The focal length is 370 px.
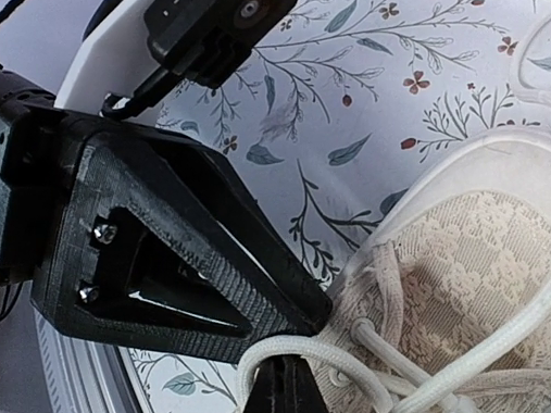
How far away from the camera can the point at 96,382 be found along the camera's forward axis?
276mm

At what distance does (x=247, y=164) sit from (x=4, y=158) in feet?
0.54

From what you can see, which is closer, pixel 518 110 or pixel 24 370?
pixel 518 110

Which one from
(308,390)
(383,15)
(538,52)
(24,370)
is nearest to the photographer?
(308,390)

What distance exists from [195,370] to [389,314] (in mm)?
152

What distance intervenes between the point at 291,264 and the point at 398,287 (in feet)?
0.11

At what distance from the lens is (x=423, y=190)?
0.11 meters

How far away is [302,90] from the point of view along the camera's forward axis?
0.749 ft

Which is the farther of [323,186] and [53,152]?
[323,186]

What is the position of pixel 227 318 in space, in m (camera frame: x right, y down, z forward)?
(-0.014, 0.034, 0.109)

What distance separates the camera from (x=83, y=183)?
3.74 inches

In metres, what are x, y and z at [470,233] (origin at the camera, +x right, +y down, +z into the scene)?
(0.059, 0.009, 0.101)

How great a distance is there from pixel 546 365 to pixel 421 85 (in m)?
0.15

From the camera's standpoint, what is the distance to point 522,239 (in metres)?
0.09

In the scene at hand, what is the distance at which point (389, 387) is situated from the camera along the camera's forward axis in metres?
0.10

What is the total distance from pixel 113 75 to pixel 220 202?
60 mm

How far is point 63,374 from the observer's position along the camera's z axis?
0.32 meters

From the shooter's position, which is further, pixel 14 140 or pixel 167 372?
pixel 167 372

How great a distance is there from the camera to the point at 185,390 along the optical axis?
212mm

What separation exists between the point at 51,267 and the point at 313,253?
0.12 metres

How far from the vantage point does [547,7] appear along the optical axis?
0.14m

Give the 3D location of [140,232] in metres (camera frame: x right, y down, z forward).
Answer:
(-0.041, 0.008, 0.108)

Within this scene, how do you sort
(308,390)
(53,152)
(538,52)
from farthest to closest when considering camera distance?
(538,52)
(53,152)
(308,390)
